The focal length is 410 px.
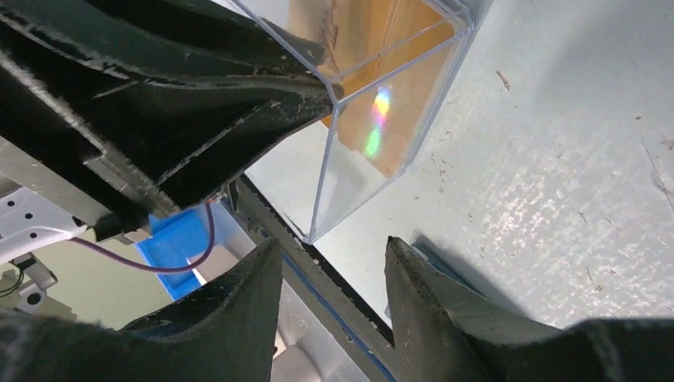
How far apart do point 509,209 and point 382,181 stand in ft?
0.228

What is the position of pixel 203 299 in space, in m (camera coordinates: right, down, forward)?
(-0.029, 0.023, 0.088)

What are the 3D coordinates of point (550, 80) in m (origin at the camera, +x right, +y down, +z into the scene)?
(0.065, -0.034, 0.125)

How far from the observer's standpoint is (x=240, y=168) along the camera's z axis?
0.167m

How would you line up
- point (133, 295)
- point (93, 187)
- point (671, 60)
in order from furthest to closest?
point (133, 295), point (93, 187), point (671, 60)

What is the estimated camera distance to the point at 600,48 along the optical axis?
11.0 cm

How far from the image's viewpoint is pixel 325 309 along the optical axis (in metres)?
0.419

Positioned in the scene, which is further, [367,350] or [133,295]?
[133,295]

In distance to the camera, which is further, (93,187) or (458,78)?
(458,78)

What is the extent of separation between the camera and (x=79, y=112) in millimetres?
103

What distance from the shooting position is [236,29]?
0.491 feet

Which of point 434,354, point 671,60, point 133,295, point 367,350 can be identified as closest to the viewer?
point 434,354

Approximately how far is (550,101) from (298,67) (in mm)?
86

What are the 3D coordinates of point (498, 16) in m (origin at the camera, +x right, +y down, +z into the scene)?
(0.050, -0.054, 0.128)

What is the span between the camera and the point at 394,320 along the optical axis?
121 mm

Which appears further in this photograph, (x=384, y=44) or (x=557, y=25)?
(x=384, y=44)

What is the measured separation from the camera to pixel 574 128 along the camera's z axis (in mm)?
127

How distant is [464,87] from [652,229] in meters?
0.075

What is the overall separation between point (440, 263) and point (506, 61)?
0.117 m

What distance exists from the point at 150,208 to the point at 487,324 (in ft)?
0.401

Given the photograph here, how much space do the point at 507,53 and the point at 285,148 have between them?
19.7 centimetres

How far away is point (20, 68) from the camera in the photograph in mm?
88

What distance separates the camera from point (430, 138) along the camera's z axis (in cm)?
18.0
